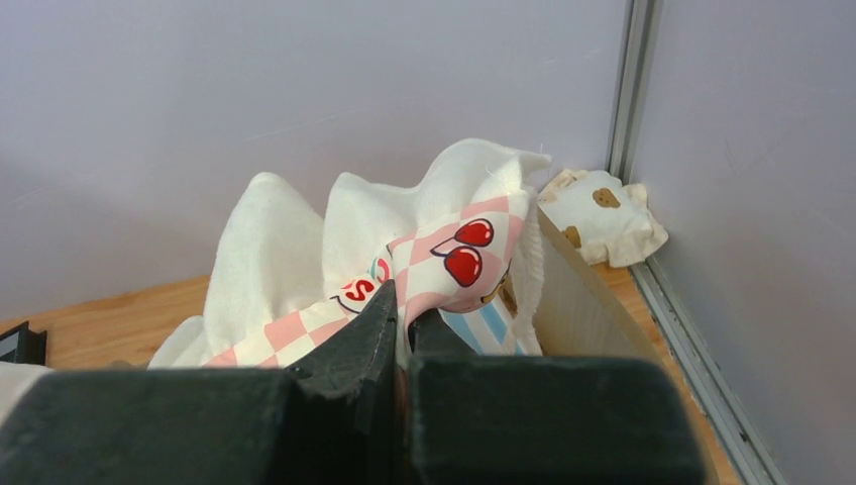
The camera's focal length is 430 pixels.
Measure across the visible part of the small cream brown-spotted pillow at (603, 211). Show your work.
Real size ≈ 18.6 cm
Edges: (565, 168), (645, 257)
Apparent size = √((645 - 565)² + (257 - 168)²) = 120 px
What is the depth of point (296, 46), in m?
0.51
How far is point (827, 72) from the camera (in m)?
0.31
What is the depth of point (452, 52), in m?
0.53
